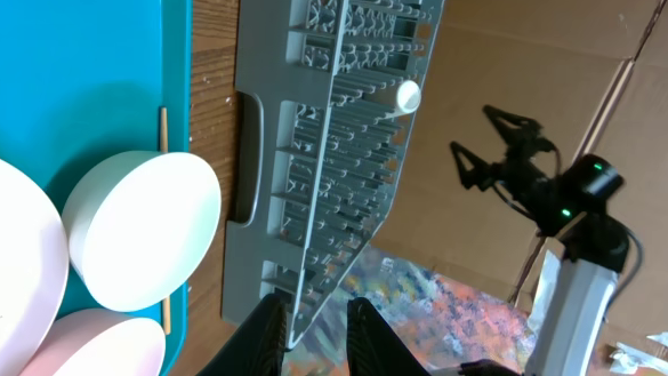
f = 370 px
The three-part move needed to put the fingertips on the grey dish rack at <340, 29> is 1 inch to the right, 2 inches up and 11 inches forward.
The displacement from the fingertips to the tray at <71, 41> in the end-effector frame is 6 inches to the left, 2 inches up and 6 inches forward.
